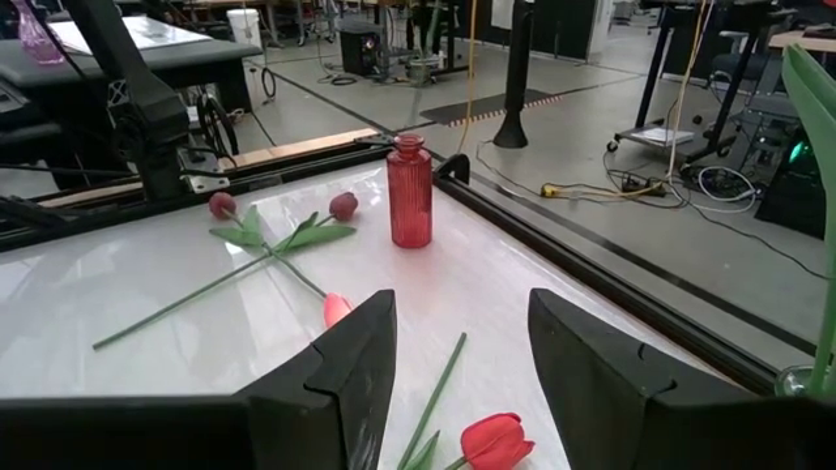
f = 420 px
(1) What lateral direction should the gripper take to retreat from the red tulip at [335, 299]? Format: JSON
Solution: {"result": "right"}
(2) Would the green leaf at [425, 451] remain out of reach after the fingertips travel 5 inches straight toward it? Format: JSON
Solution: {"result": true}
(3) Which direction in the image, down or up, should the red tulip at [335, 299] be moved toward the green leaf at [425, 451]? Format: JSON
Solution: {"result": "down"}
